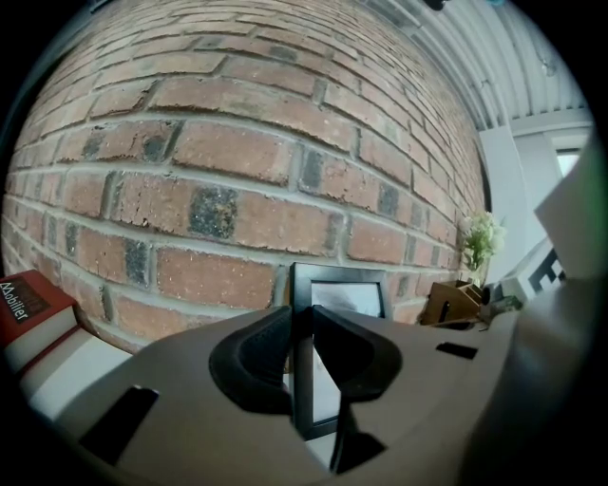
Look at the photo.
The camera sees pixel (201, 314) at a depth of 10cm.
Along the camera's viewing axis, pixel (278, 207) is 12cm out.
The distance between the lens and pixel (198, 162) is 10cm.
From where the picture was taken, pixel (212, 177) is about 10cm away.
